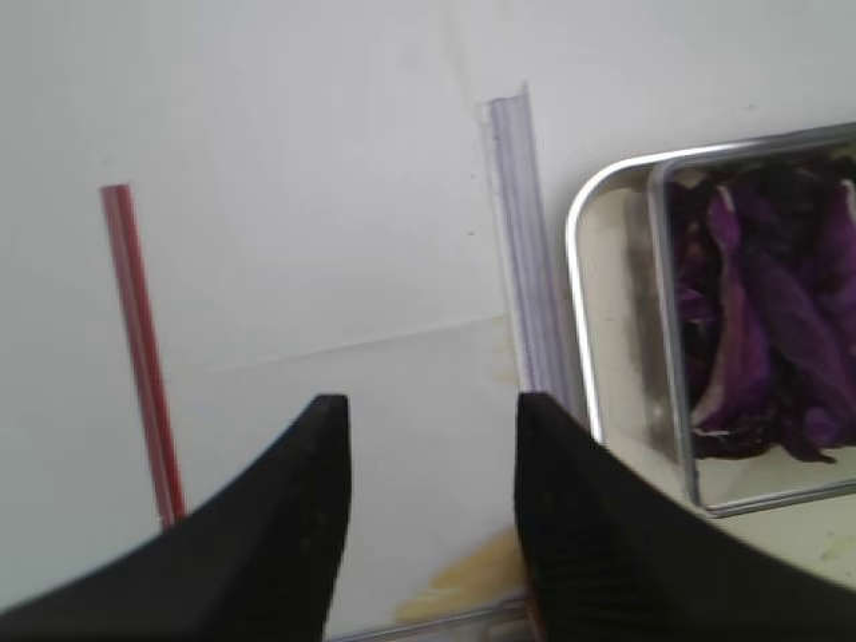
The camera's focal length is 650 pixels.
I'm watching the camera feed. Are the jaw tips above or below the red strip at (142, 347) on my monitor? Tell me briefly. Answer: The jaw tips appear below the red strip at (142, 347) in the photo.
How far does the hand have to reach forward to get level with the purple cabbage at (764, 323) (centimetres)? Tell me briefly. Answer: Approximately 13.0 cm.
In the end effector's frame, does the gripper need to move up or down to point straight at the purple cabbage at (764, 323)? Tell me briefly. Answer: Move the gripper down.
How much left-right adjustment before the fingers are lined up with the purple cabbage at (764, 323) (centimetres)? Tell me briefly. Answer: 13.0 cm to the right, roughly.
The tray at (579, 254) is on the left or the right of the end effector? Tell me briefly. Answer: I'm going with right.
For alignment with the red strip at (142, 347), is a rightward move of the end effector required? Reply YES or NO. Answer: NO
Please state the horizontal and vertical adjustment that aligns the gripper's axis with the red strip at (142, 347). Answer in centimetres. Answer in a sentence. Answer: Move the gripper 12.2 cm to the left and 5.5 cm down.
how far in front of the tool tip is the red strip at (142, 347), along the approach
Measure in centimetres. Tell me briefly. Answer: Roughly 15.2 cm ahead of the tips.
